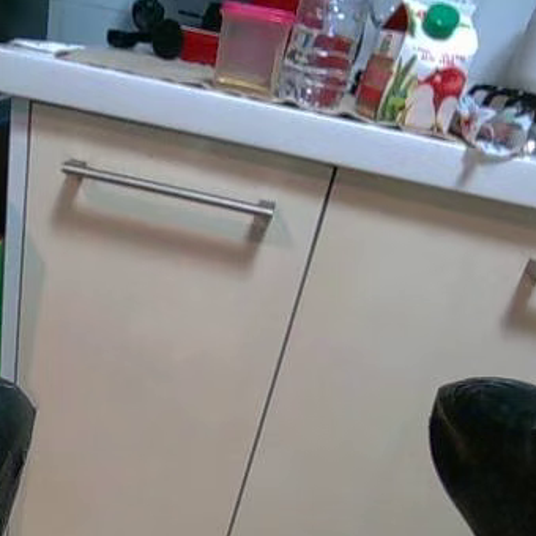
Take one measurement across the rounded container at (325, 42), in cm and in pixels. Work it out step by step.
Physical size ≈ 5.8 cm
Edge pixels: (292, 33), (356, 51)
Apparent size = √((356 − 292)² + (51 − 33)²) = 66 px
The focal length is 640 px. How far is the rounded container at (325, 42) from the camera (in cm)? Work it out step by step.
Distance = focal length × physical size / apparent size = 640 × 5.8 / 66 = 56.2 cm
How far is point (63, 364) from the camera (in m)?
0.67
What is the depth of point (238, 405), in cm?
66.4
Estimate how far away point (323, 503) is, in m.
0.70
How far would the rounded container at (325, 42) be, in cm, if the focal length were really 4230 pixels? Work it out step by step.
Distance = focal length × physical size / apparent size = 4230 × 5.8 / 66 = 371.7 cm
